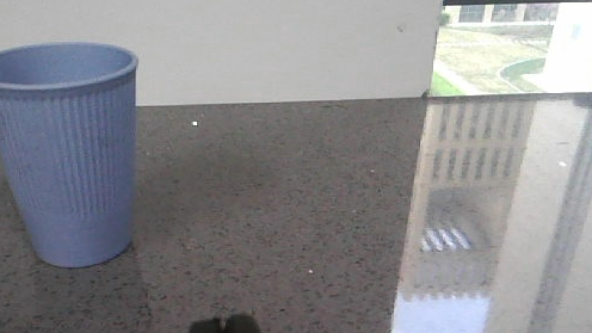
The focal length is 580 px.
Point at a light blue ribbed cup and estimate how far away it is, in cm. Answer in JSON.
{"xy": [57, 102], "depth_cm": 26.1}
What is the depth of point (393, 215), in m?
0.370
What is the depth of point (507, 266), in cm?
32.0
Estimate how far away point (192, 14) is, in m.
0.514
